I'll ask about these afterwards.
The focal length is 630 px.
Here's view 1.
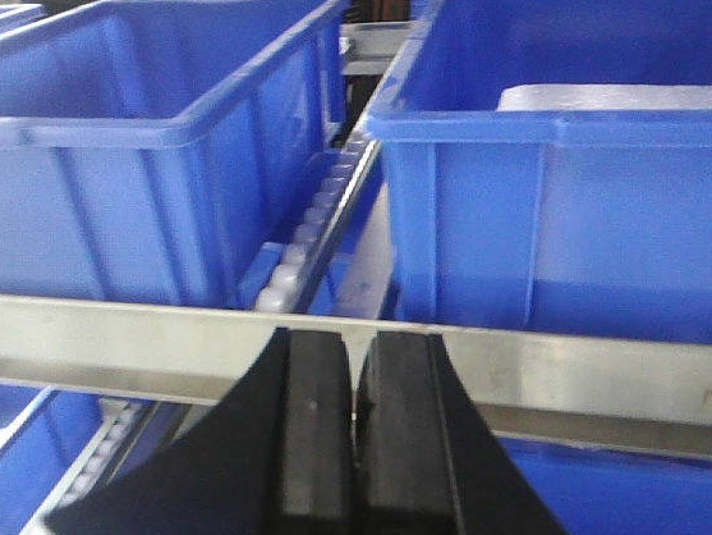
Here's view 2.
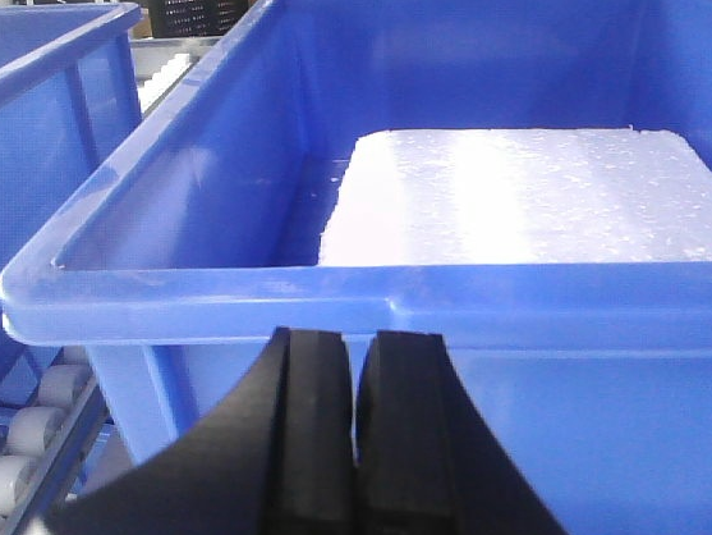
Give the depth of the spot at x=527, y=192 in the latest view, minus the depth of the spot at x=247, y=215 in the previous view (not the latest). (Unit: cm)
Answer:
-16 cm
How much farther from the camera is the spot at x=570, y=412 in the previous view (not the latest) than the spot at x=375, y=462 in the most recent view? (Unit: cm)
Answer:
39 cm
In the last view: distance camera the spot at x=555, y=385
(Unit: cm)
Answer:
19 cm
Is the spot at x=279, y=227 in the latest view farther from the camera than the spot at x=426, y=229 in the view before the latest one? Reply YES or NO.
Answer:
YES
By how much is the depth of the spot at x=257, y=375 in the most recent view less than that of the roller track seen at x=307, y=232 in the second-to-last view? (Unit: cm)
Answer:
55 cm
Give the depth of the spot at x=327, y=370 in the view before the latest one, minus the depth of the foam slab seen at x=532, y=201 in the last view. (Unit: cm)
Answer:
-29 cm
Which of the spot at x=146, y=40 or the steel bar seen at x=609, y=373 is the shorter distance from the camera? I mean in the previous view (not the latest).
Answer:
the steel bar seen at x=609, y=373
